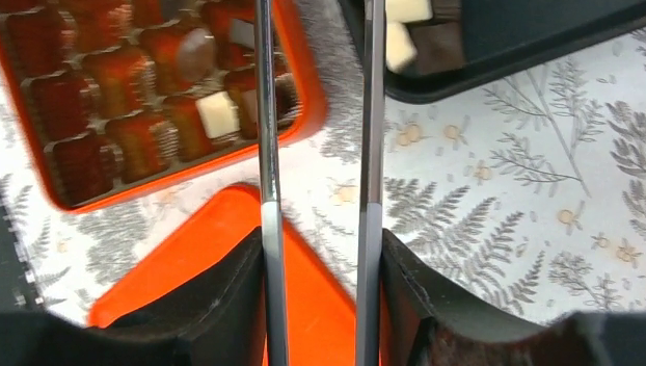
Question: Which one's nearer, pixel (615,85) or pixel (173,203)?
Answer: Pixel (615,85).

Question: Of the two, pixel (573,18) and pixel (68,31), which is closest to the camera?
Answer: Pixel (573,18).

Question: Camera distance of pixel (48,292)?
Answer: 14.4 in.

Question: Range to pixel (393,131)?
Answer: 11.5 in.

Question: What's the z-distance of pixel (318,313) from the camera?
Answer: 12.3 in.

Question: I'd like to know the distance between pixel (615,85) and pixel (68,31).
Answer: 14.2 in.

